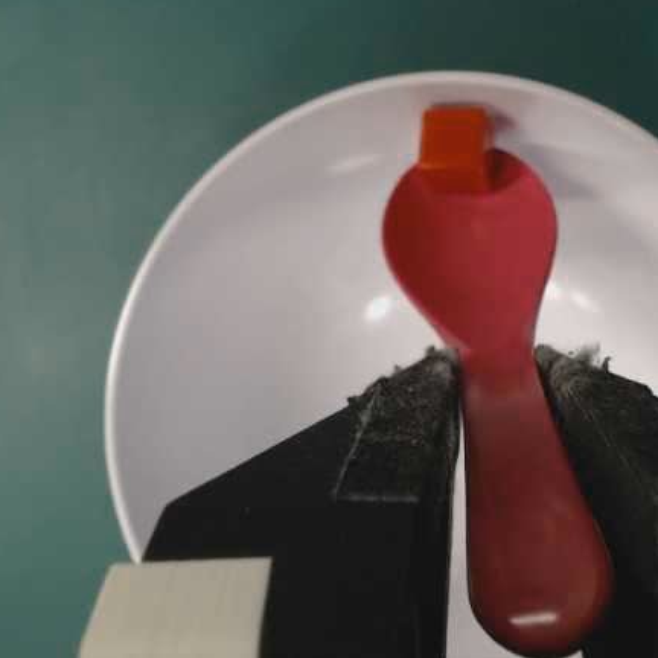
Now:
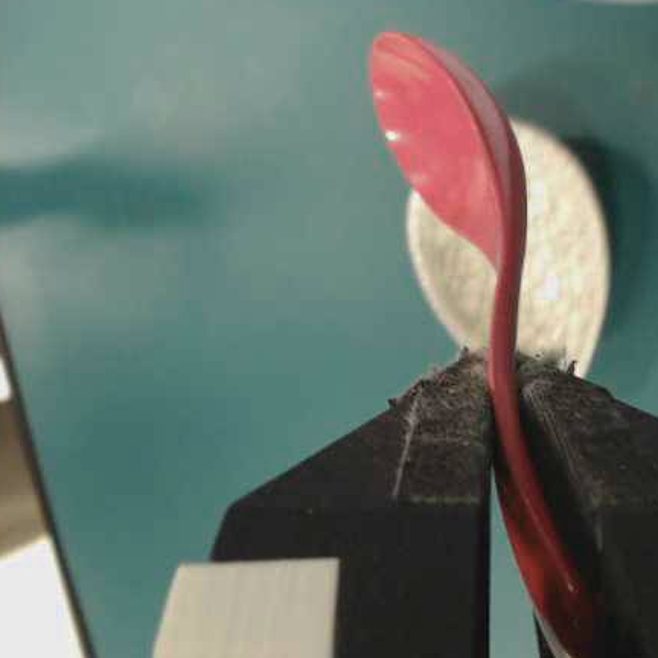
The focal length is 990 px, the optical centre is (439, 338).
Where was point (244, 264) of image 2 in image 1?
out of view
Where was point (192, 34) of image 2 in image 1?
out of view
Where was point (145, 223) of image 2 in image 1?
out of view
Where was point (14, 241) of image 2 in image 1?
out of view
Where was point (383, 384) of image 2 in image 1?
out of view
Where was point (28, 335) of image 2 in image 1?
out of view
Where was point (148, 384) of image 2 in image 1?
out of view
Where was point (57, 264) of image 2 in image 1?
out of view
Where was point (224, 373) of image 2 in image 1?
out of view
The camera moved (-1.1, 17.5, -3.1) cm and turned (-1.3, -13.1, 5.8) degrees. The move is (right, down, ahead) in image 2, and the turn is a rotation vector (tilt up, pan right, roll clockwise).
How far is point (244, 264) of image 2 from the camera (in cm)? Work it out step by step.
Same point in image 1: out of view, so can't triangulate
Depth by eye ≈ 38.0 cm
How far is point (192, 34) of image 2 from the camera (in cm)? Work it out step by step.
Same point in image 1: out of view, so can't triangulate
Depth by eye ≈ 38.6 cm
